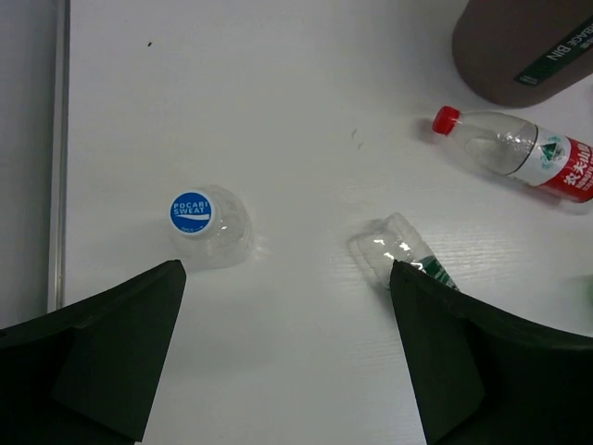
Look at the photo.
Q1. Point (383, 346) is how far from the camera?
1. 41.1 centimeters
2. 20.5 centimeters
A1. 1

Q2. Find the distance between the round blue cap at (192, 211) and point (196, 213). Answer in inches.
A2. 0.1 inches

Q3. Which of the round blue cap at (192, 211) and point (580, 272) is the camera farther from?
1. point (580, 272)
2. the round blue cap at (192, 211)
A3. 1

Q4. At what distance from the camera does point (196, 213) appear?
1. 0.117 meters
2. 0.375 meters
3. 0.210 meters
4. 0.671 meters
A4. 3

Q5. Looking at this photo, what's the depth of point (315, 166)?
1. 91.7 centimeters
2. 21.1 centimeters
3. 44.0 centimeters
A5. 3

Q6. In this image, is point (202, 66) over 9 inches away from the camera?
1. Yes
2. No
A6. 1

